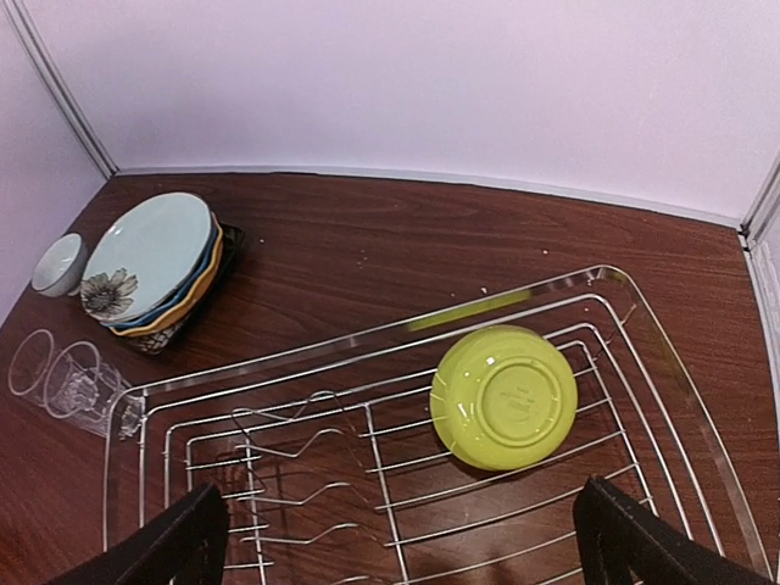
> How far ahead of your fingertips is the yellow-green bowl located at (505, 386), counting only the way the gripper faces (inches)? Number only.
5.8
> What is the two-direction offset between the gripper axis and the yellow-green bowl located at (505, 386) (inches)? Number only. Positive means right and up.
(2.7, -2.9)
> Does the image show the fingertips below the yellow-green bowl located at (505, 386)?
yes
